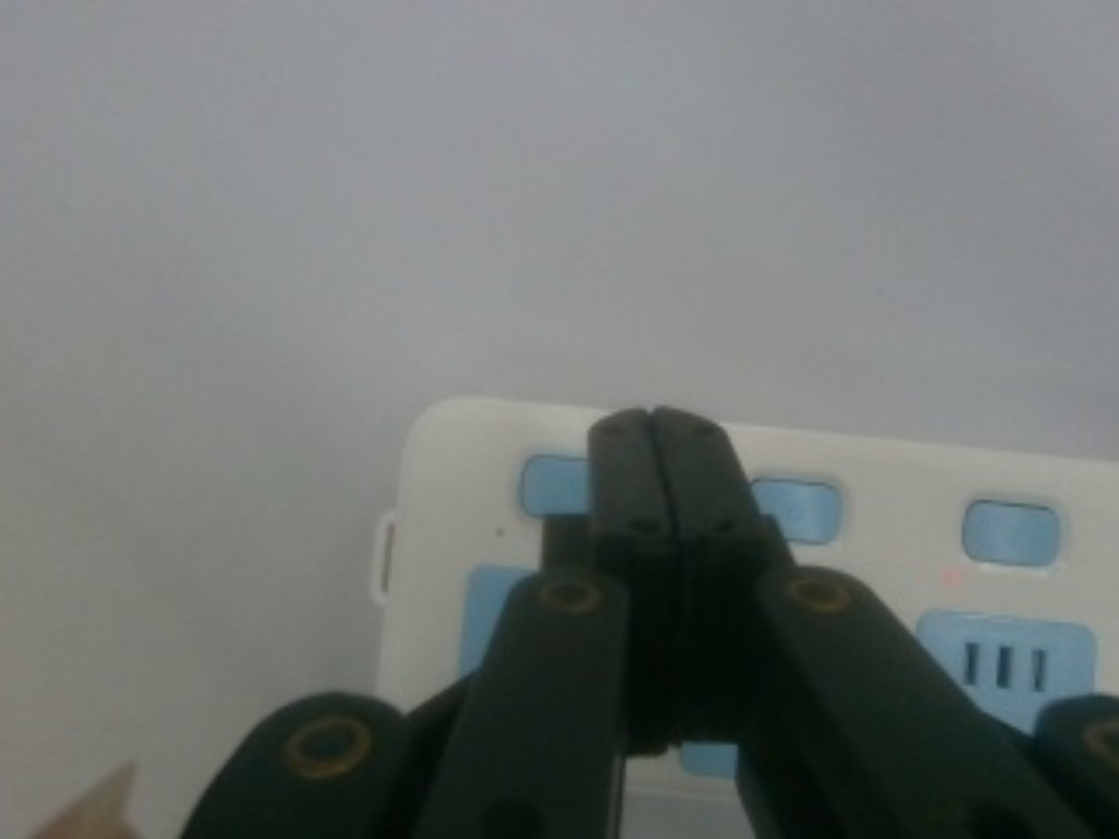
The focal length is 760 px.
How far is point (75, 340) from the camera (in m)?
0.175
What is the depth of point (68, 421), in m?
0.174
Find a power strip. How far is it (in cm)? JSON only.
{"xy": [1071, 571], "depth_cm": 14.3}
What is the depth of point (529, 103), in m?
0.179
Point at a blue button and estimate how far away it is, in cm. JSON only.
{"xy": [802, 501], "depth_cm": 14.3}
